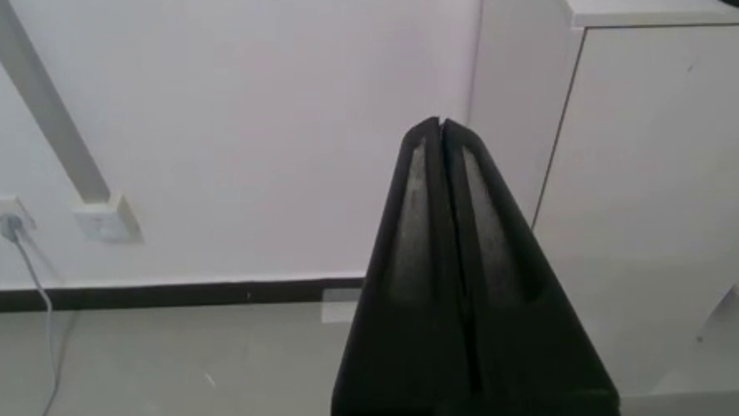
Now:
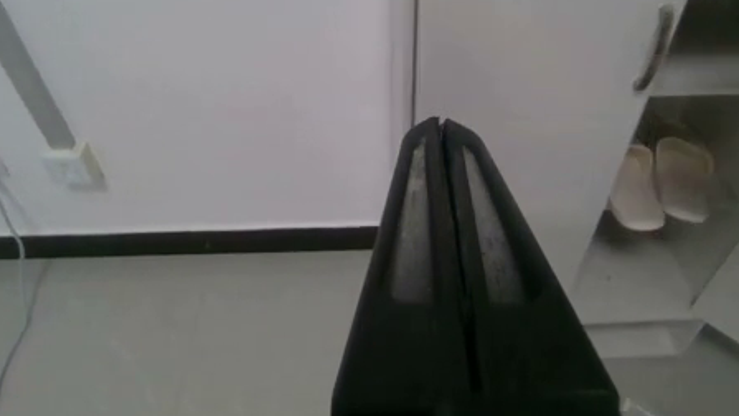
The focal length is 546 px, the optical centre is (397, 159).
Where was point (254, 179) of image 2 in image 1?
[304, 230]
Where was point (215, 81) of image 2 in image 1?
[268, 131]
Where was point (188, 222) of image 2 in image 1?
[229, 273]
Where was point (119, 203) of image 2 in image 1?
[155, 256]
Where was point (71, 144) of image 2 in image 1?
[106, 197]
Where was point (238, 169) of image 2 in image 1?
[287, 220]
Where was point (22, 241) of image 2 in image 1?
[47, 294]
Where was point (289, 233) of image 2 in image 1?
[338, 284]
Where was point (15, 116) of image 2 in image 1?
[45, 168]
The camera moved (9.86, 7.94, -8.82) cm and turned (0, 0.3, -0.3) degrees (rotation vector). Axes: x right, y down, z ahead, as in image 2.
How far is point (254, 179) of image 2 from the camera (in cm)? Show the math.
Same point in image 1: (304, 230)
Lens distortion: small
Corrected for the turn = (304, 230) rotated by (0, -0.3, 0.3) degrees = (301, 230)
Parallax in y = 230 - 179 = 51 px
Pixels from centre = 230 - 159 = 71 px
Depth = (focal length * move down - pixels from centre * move ahead) / parallax = (546 * 7.94 - 71 * (-8.82)) / 51 = (4335.24 - (-626.22)) / 51 = 4961.46 / 51 = 97.3 cm
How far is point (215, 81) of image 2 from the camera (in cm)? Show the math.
Same point in image 1: (268, 131)
Lens distortion: small
Corrected for the turn = (268, 131) rotated by (0, -0.3, 0.3) degrees = (265, 130)
Parallax in x = 265 - 215 = 50 px
Pixels from centre = 265 - 397 = -132 px
Depth = (focal length * move right - pixels from centre * move ahead) / parallax = (546 * 9.86 - (-132) * (-8.82)) / 50 = (5383.56 - 1164.24) / 50 = 4219.32 / 50 = 84.4 cm
